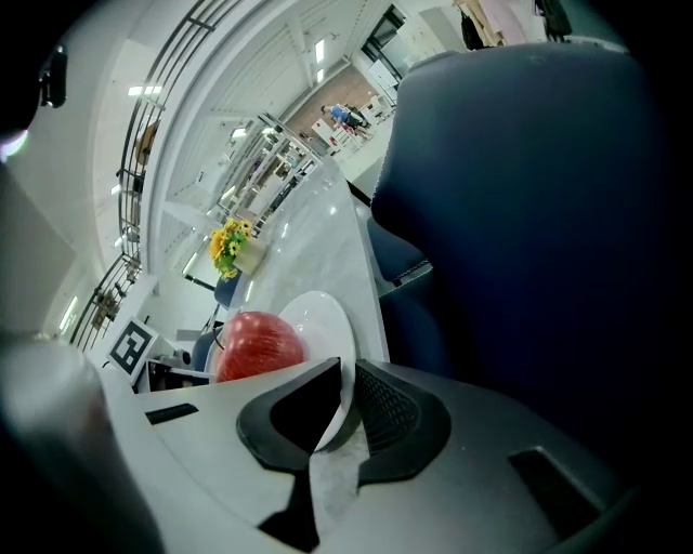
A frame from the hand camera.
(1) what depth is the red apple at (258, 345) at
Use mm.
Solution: 125 mm
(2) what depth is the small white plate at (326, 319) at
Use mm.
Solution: 141 mm
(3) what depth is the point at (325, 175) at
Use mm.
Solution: 430 mm
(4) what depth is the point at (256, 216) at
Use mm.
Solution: 2440 mm
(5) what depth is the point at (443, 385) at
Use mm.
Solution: 62 mm
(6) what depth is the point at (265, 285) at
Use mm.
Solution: 332 mm
